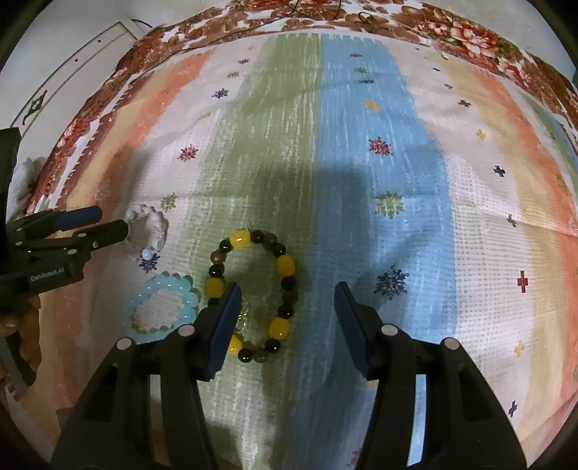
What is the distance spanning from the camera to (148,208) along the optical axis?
186 millimetres

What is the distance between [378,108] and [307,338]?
22.7 centimetres

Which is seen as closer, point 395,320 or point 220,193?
point 395,320

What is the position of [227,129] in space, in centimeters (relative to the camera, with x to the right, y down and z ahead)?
(-6.7, -11.1, 21.3)

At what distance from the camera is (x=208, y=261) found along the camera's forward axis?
157mm

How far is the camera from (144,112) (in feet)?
0.893

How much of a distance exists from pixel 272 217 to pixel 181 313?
0.099 metres

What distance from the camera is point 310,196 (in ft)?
0.546

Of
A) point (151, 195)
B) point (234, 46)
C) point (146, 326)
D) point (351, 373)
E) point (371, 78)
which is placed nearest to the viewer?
point (351, 373)

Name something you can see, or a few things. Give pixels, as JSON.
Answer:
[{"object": "blue bracelet", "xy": [163, 302]}]

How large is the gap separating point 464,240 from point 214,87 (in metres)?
0.353

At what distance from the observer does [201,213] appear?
6.87 inches

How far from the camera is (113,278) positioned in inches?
6.32

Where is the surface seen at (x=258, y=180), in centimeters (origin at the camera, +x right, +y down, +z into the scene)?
(-2.6, -4.5, 18.0)

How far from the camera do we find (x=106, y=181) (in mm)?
218

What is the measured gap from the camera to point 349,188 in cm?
16.3

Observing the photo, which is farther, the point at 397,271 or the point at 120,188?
the point at 120,188

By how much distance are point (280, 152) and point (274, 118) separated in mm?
53
